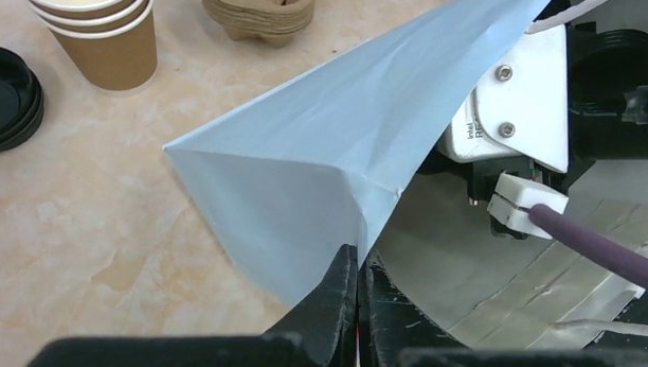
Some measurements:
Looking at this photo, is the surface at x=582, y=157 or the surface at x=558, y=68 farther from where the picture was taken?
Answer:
The surface at x=582, y=157
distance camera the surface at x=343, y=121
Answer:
6.1 inches
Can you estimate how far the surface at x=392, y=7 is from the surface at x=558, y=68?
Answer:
16.4 inches
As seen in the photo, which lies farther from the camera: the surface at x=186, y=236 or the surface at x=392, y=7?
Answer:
The surface at x=392, y=7
